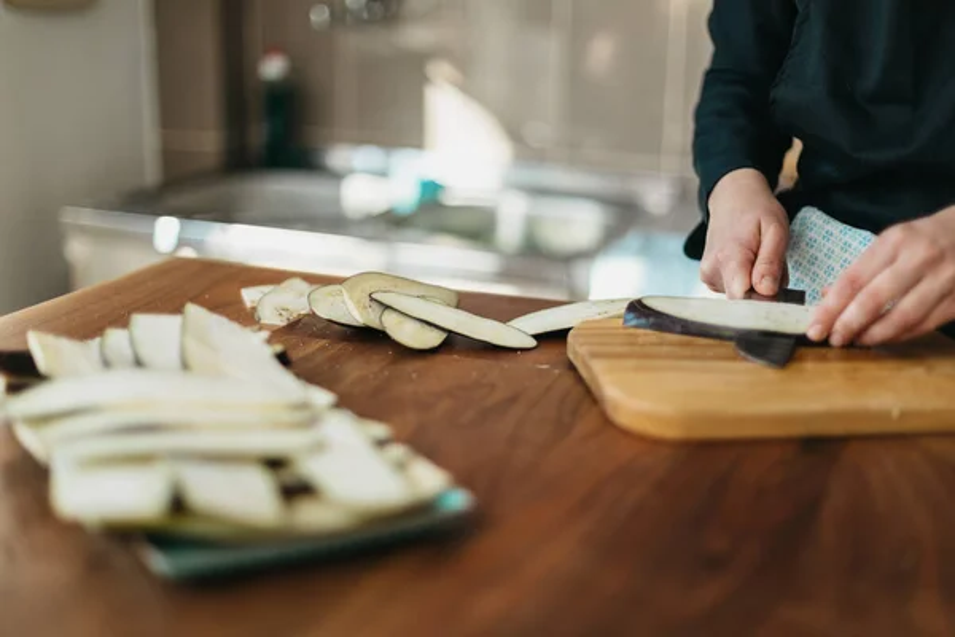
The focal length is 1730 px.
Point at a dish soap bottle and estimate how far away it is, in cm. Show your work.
Position in the image: (279, 112)
Edges: (274, 50), (282, 168)
Size in the image = √((282 - 274)² + (168 - 50)²) = 118 px
Physical size ≈ 21.4 cm
Depth = focal length × physical size / size in the image = 1730 × 21.4 / 118 = 313.7 cm
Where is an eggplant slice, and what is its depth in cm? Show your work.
Position in the image: (718, 317)
Edges: (626, 314), (809, 320)
Size in the image = √((809 - 626)² + (320 - 314)²) = 183 px
Physical size ≈ 15.8 cm
Depth = focal length × physical size / size in the image = 1730 × 15.8 / 183 = 149.4 cm
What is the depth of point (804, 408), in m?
1.338
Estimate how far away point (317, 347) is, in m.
1.499
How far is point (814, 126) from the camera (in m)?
1.666
